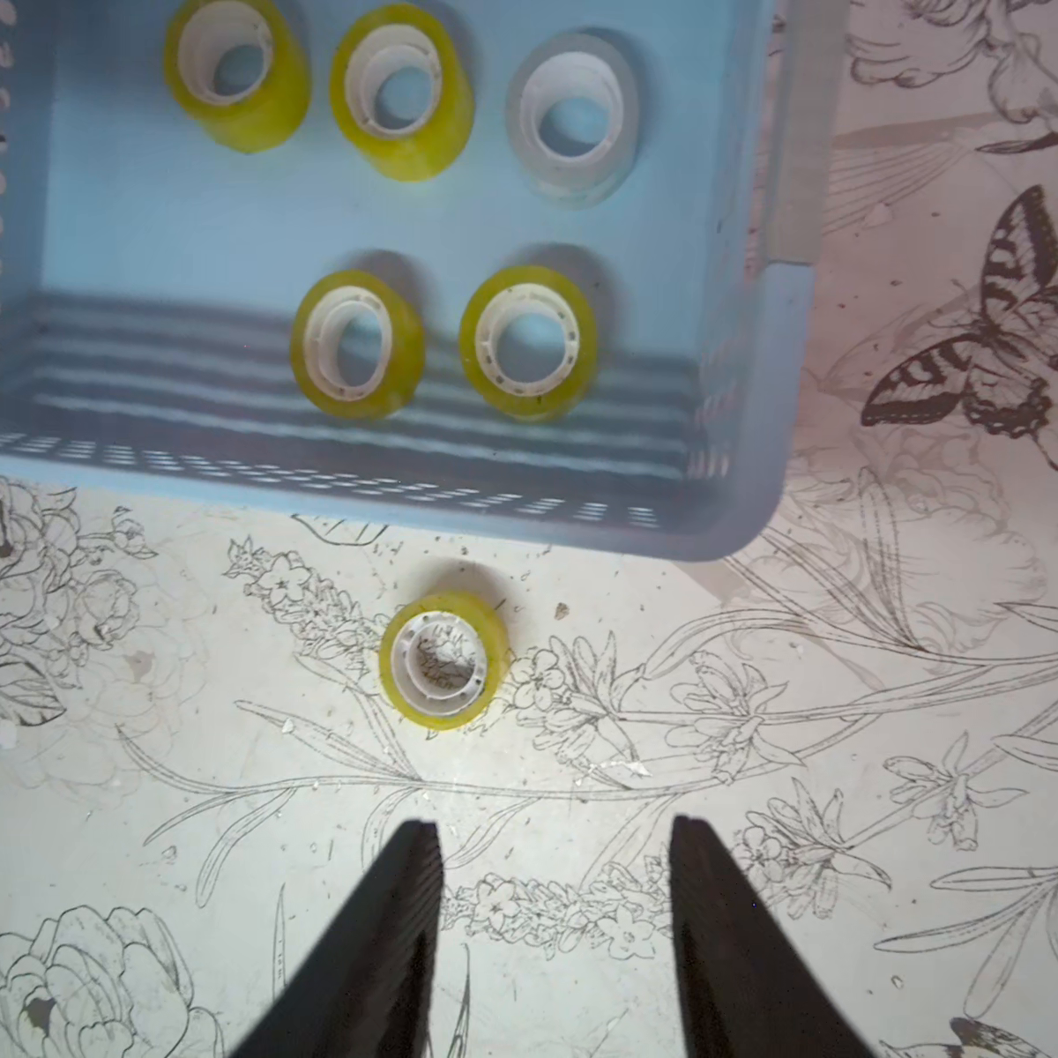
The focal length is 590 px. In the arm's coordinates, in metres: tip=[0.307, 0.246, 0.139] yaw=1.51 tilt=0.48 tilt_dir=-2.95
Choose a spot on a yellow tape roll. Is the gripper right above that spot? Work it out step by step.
Yellow tape roll: at (394, 38)
Going straight down, the gripper lands at: (602, 666)
Gap right in the picture ≈ -0.074 m
Gap up in the picture ≈ 0.211 m
Picture right, in the arm's axes = (cos(yaw), sin(yaw)) = (cos(1.51), sin(1.51)) = (0.061, 0.998)
Picture up, in the arm's axes = (-sin(yaw), cos(yaw)) = (-0.998, 0.061)
Move = gap right × picture right + gap up × picture up = -0.074 × (0.061, 0.998) + 0.211 × (-0.998, 0.061) = (-0.215, -0.061) m
Target = tip + move = (0.307, 0.246) + (-0.215, -0.061) = (0.092, 0.185) m
Distance to move = √((-0.215)² + (-0.061)²) = 0.223 m
Lined up (within 0.02 m)? 0.223 ≥ 0.02, so no
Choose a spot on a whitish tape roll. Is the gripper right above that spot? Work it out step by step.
Whitish tape roll: at (577, 68)
Going straight down, the gripper lands at: (602, 666)
Gap right in the picture ≈ -0.009 m
Gap up in the picture ≈ 0.198 m
Picture right, in the arm's axes = (cos(yaw), sin(yaw)) = (cos(1.51), sin(1.51)) = (0.061, 0.998)
Picture up, in the arm's axes = (-sin(yaw), cos(yaw)) = (-0.998, 0.061)
Move = gap right × picture right + gap up × picture up = -0.009 × (0.061, 0.998) + 0.198 × (-0.998, 0.061) = (-0.198, 0.003) m
Target = tip + move = (0.307, 0.246) + (-0.198, 0.003) = (0.109, 0.249) m
Distance to move = √((-0.198)² + 0.003²) = 0.198 m
Lined up (within 0.02 m)? 0.198 ≥ 0.02, so no
